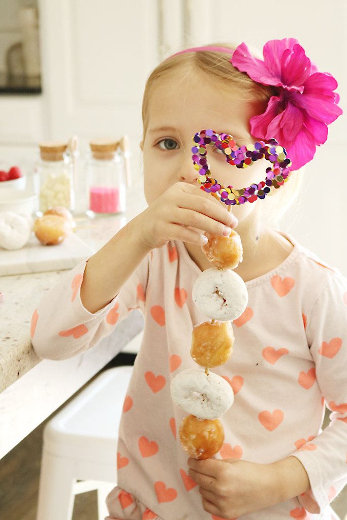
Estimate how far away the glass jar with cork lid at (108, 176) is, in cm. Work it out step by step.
Edges: (108, 141), (108, 215)
Actual size ≈ 18.0 cm
Size in the image = 215 - 141 = 74 px
Focal length ≈ 630 px
Depth = focal length · actual size / size in the image = 630 · 18.0 / 74 = 153.2 cm
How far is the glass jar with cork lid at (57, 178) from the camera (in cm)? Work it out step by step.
Edges: (53, 144), (53, 209)
Actual size ≈ 15.5 cm
Size in the image = 209 - 144 = 65 px
Depth = focal length · actual size / size in the image = 630 · 15.5 / 65 = 150.2 cm
